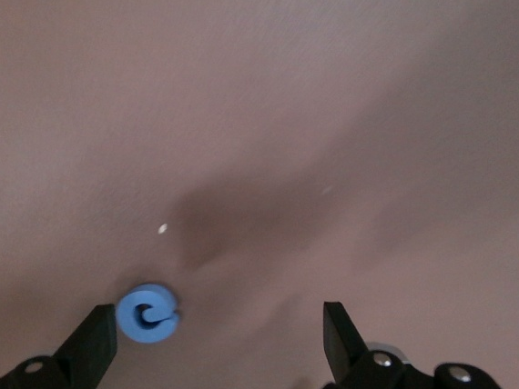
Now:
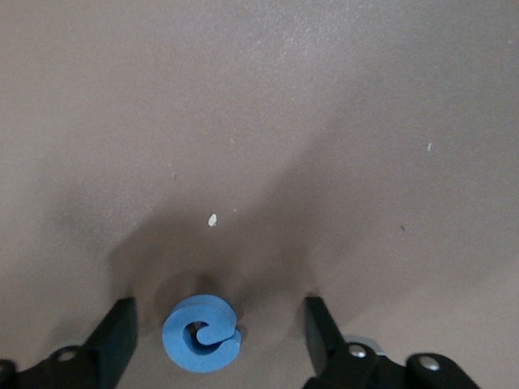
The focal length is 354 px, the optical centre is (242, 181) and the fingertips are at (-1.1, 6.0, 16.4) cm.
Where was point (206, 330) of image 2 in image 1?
[151, 310]
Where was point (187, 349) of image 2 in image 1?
[134, 324]
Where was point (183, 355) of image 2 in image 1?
[131, 328]
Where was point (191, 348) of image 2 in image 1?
[138, 323]
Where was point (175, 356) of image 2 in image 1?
[125, 329]
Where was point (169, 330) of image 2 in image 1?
[123, 308]
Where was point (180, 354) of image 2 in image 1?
[129, 327]
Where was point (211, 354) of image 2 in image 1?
[153, 329]
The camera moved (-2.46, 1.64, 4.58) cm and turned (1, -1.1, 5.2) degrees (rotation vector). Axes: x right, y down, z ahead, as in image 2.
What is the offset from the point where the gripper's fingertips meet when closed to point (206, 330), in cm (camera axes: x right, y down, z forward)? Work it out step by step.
Match in image 1: (151, 310)
Lens distortion: small
Without the rotation = (151, 310) rotated by (-1, 1.1, -5.2) degrees = (170, 324)
Disparity in x = 170 - 206 = -36 px
Pixels from centre = 170 - 242 = -72 px
Depth = (focal length · move right - pixels from centre · move ahead) / disparity = (354 · (-2.46) - (-72) · 4.58) / (-36) = (-870.84 - (-329.76)) / (-36) = -541.08 / (-36) = 15.0 cm
Right of the camera = (x - centre x) · depth / focal length = (206 - 242) · 15.0 / 354 = -1.5 cm
Down from the camera = (y - centre y) · depth / focal length = (330 - 181) · 15.0 / 354 = 6.3 cm
From the fingertips = (right, down, depth) - fingertips = (-1.5, 6.3, 15.0) - (-1.1, 6.0, 16.4) = (-0.4, 0.3, -1.4) cm
Would closing now pinch that exact spot? yes
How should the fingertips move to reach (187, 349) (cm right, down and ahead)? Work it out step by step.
Match in image 1: (134, 324)
Lens distortion: small
Without the rotation = (134, 324) rotated by (-1, 1.1, -5.2) degrees = (154, 339)
Disparity in x = 154 - 187 = -33 px
Pixels from centre = 154 - 242 = -88 px
Depth = (focal length · move right - pixels from centre · move ahead) / disparity = (354 · (-2.46) - (-88) · 4.58) / (-33) = (-870.84 - (-403.04)) / (-33) = -467.8 / (-33) = 14.2 cm
Right of the camera = (x - centre x) · depth / focal length = (187 - 242) · 14.2 / 354 = -2.2 cm
Down from the camera = (y - centre y) · depth / focal length = (349 - 181) · 14.2 / 354 = 6.7 cm
From the fingertips = (right, down, depth) - fingertips = (-2.2, 6.7, 14.2) - (-1.1, 6.0, 16.4) = (-1.1, 0.7, -2.2) cm
Would closing now pinch that exact spot? yes
